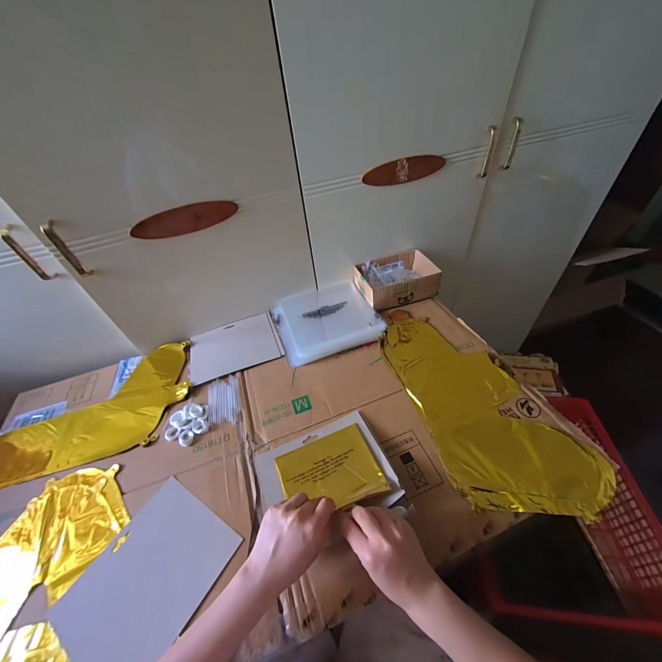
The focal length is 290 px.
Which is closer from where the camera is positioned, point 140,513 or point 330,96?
point 140,513

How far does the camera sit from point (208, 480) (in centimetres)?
47.0

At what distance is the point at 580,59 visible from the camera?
98.7 centimetres

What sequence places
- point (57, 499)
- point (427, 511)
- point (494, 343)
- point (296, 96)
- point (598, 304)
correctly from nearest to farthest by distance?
point (427, 511), point (57, 499), point (296, 96), point (494, 343), point (598, 304)

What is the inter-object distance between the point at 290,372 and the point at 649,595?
0.896 meters

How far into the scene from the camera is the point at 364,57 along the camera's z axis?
0.598 meters

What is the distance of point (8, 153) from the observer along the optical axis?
0.441 m

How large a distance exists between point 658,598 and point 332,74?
1288mm

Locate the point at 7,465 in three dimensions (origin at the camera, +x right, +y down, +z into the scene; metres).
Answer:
(-0.595, 0.247, 0.527)

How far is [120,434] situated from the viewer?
54.4cm

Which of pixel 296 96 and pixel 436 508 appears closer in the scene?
pixel 436 508

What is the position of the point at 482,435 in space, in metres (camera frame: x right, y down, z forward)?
(0.253, 0.174, 0.478)

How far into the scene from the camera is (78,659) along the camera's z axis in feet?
1.117

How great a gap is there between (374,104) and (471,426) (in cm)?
69.8

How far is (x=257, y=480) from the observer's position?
46.1 centimetres

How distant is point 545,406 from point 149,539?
0.671 m

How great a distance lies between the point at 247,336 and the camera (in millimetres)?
690

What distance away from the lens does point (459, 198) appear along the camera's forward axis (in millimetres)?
718

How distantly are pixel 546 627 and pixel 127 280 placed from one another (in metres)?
1.183

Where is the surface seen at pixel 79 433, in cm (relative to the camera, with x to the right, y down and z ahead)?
(-48.7, 19.7, 55.4)

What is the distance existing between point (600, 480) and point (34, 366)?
1.373 meters

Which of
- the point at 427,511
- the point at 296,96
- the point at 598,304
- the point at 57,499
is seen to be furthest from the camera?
the point at 598,304
